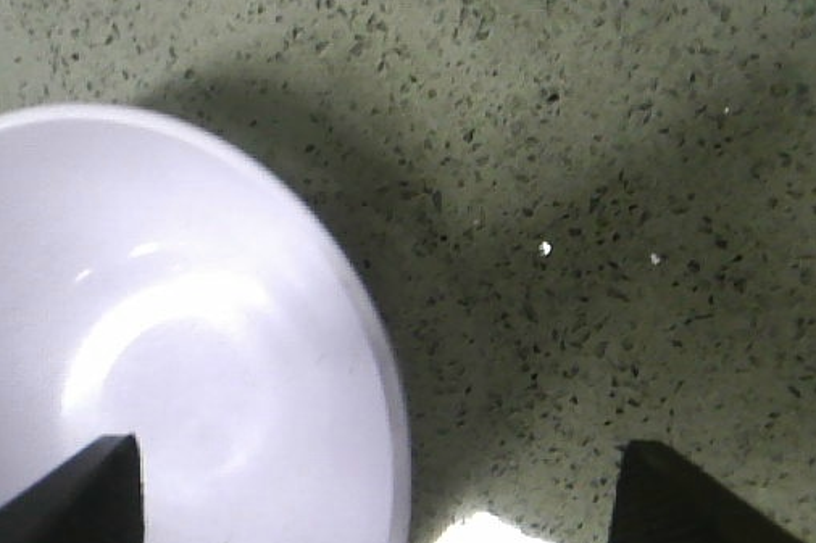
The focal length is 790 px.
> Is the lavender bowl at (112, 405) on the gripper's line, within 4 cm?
no
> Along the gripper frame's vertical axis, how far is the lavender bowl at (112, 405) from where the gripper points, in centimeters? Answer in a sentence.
It's 2.7 cm down in the gripper's frame.
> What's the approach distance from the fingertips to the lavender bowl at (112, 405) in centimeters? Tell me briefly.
7.7 cm from the fingertips.
